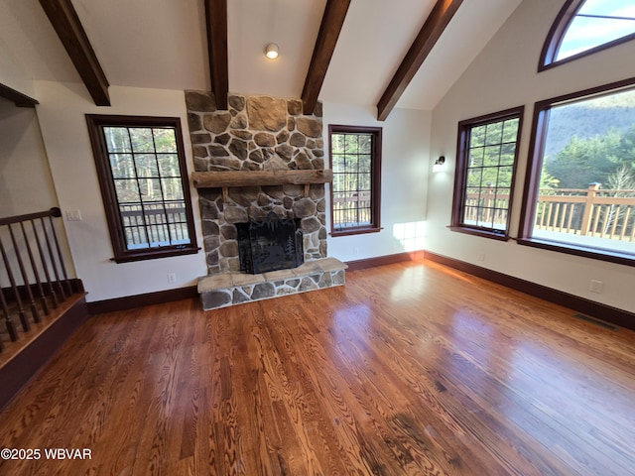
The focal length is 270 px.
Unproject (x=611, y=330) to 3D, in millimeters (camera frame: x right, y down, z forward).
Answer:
(2792, 880, 2516)

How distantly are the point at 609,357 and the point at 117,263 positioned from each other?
4930mm

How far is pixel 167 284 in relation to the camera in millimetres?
3418

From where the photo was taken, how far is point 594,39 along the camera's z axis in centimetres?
262

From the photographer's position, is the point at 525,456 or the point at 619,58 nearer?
the point at 525,456

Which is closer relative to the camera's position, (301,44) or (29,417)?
(29,417)

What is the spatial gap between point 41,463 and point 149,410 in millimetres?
520

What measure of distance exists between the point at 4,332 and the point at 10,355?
520 mm

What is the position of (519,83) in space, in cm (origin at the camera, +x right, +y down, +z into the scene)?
(244, -186, 320)

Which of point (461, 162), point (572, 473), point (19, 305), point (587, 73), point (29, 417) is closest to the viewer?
point (572, 473)

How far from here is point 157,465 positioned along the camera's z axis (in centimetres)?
144

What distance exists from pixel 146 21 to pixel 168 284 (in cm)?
281

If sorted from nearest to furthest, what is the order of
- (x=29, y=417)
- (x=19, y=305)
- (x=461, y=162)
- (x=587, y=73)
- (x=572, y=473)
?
(x=572, y=473), (x=29, y=417), (x=19, y=305), (x=587, y=73), (x=461, y=162)

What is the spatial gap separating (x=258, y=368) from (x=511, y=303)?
2.93 metres

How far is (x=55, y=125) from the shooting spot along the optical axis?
277 centimetres

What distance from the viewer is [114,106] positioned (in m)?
2.93

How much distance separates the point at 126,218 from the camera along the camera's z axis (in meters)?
3.25

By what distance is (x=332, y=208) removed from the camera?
13.5 ft

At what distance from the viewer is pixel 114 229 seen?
3113mm

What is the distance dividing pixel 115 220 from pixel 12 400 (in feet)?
6.05

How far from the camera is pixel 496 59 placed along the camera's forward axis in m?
3.40

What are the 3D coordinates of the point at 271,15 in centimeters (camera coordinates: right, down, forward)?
(-46, -221, 263)

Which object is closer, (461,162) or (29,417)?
(29,417)
